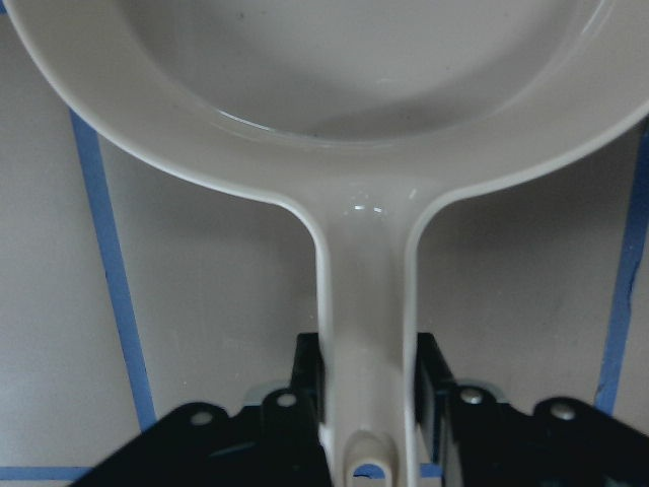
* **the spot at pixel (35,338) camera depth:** 23.4 centimeters.
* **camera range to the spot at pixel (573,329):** 22.6 centimeters.
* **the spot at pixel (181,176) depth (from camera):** 14.4 centimeters.
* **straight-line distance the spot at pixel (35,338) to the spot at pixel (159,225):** 9.1 centimeters.
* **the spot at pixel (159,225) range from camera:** 21.4 centimeters.
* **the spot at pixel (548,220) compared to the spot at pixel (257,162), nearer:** The spot at pixel (257,162).
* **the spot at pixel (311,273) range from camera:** 21.9 centimeters.
